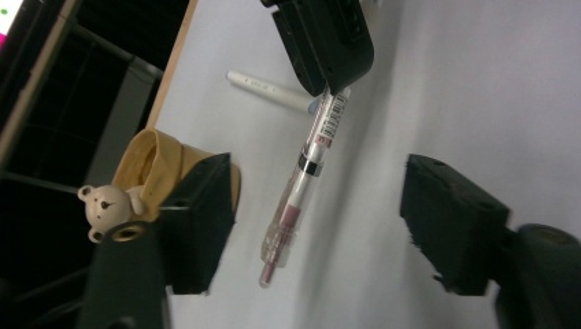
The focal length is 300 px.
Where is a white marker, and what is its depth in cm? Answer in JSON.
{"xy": [299, 100], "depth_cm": 22.0}
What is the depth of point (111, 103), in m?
1.593
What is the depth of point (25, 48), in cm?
94.8
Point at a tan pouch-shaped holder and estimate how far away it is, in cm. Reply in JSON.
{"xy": [158, 161], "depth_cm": 19.9}
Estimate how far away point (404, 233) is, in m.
0.151
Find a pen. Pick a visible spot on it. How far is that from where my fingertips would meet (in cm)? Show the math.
Where the fingertips would meet: pixel (315, 184), depth ≈ 11.4 cm
Pen: pixel (298, 193), depth ≈ 12.7 cm
Forward = object depth - fingertip depth = 12.7 - 11.4 = 1.3 cm
Right of the fingertips ≈ -0.6 cm
Down from the fingertips ≈ 0.5 cm
Total distance = √(forward² + right² + down²) = √(1.3² + (-0.6)² + 0.5²) = 1.5 cm
